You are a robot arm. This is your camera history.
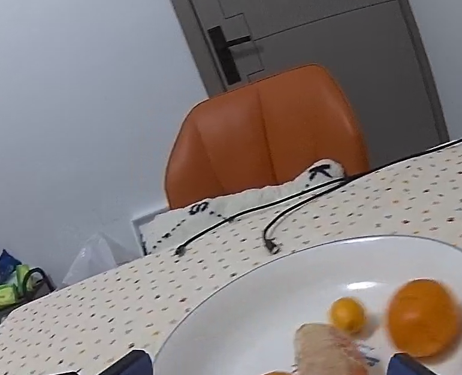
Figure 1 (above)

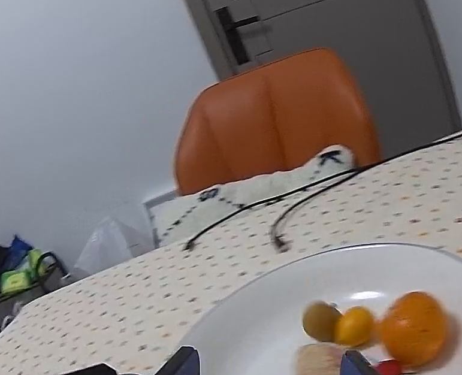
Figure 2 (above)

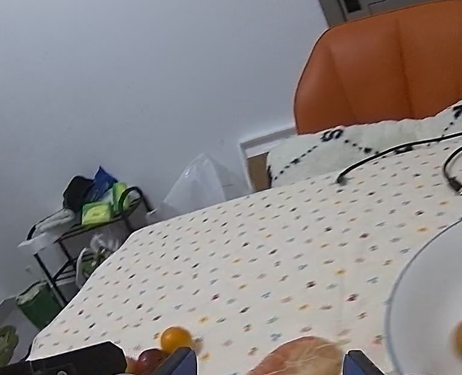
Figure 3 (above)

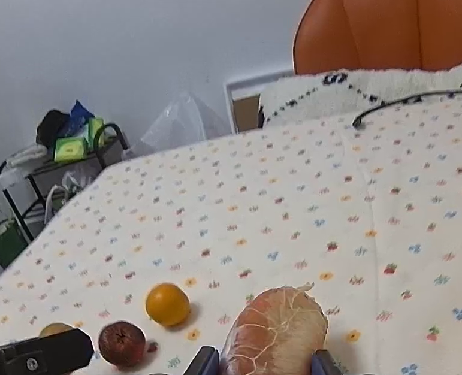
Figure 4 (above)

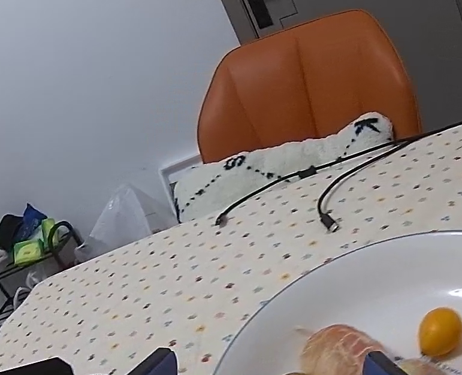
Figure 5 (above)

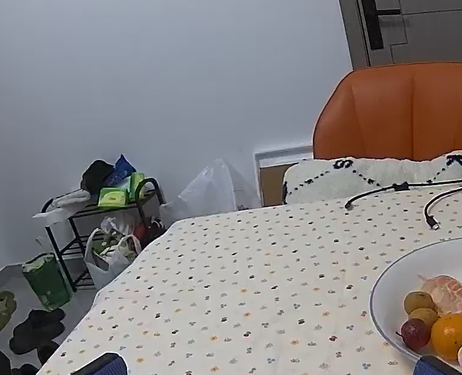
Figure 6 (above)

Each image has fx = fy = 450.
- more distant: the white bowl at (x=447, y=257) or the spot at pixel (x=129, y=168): the spot at pixel (x=129, y=168)
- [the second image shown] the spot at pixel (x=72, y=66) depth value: 1.756 meters
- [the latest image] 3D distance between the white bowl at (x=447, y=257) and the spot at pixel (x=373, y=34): 1.512 meters
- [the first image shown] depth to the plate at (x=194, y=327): 0.298 meters
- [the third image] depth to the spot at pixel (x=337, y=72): 0.947 meters
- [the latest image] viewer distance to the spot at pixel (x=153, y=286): 0.590 meters
